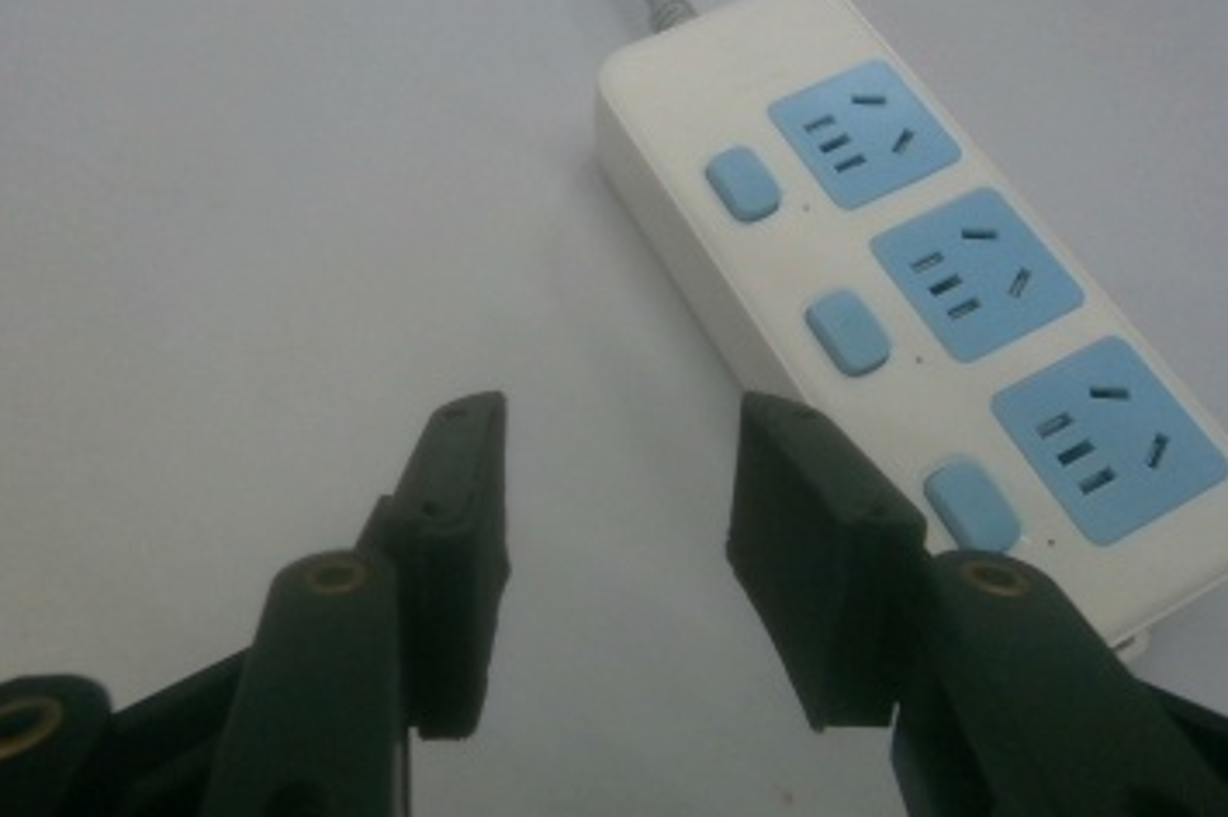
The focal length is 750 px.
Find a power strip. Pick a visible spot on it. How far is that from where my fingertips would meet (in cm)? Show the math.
Where the fingertips would meet: pixel (615, 445), depth ≈ 11.2 cm
Power strip: pixel (894, 302), depth ≈ 15.9 cm
Ahead = object depth − fingertip depth = 15.9 − 11.2 = 4.7 cm
Right of the fingertips ≈ 6.3 cm
Down from the fingertips ≈ -2.7 cm
Total distance = √(ahead² + right² + down²) = √(4.7² + 6.3² + (-2.7)²) = 8.3 cm
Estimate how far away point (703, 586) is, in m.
0.169
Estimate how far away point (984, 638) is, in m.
0.062
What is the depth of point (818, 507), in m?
0.078
